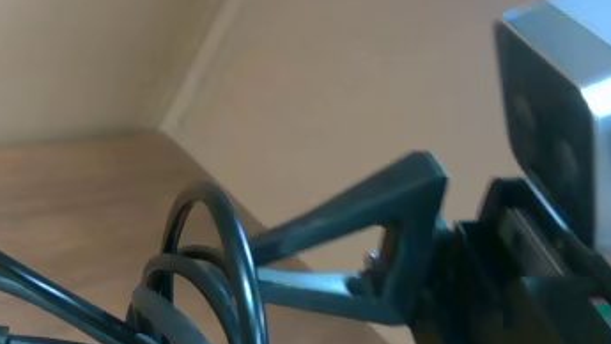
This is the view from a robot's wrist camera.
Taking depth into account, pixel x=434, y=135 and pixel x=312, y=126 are 0.181 m apart.
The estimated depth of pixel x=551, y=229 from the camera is 0.166 m.
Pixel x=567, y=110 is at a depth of 0.122 m.
